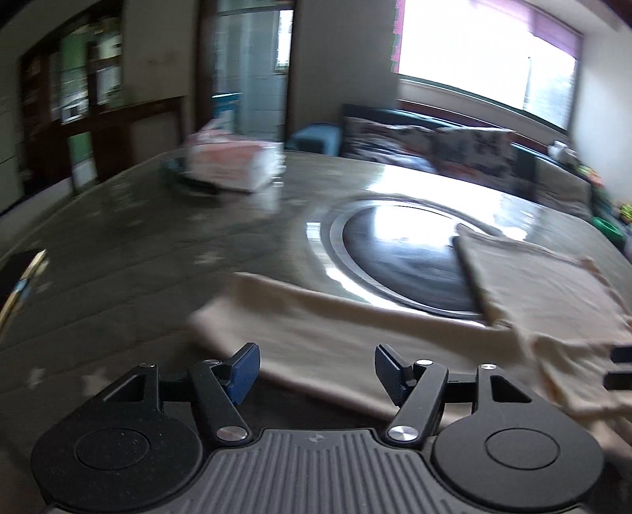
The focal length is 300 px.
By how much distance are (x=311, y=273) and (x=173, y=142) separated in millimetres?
2454

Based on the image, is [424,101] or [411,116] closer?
[411,116]

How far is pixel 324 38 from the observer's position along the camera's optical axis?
61.07 inches

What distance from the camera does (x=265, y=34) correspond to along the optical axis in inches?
116.65

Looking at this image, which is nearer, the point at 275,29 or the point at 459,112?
the point at 459,112

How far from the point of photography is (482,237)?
35.2cm

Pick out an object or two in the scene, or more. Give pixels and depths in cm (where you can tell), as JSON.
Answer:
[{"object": "bright window", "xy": [474, 59]}, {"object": "garment", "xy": [355, 336], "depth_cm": 19.8}]

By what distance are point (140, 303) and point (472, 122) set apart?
2.654 m

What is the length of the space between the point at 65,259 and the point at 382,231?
38.8 centimetres

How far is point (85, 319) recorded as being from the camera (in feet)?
0.618

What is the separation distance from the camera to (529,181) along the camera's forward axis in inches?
68.05

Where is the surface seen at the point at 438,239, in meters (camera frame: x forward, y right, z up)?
(0.342, 0.151, 0.048)

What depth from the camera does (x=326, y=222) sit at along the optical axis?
349 mm

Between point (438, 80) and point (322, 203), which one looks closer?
point (322, 203)

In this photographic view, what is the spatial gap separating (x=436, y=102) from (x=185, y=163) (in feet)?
8.502

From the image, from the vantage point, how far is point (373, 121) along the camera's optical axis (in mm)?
1772

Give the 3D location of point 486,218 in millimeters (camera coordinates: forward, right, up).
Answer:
(421, 280, 98)

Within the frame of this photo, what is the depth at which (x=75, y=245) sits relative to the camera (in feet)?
0.894
